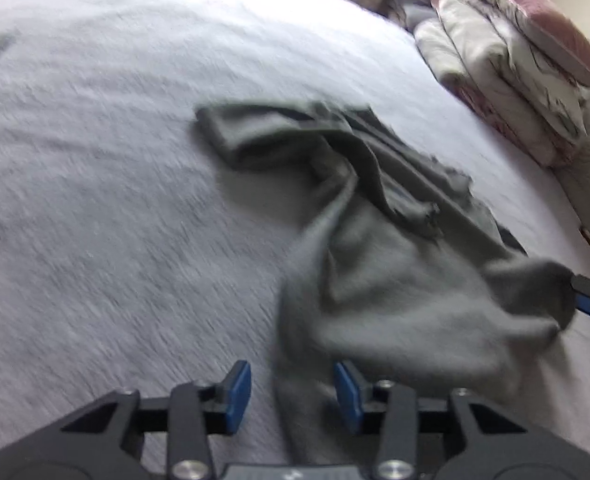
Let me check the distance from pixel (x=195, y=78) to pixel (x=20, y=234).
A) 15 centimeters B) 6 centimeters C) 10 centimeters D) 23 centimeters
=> D
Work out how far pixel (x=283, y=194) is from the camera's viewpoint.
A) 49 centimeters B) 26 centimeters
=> B
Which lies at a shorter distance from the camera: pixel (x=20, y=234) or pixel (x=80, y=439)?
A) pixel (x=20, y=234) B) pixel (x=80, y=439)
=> B
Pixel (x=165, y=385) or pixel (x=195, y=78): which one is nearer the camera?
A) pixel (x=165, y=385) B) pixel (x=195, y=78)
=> A
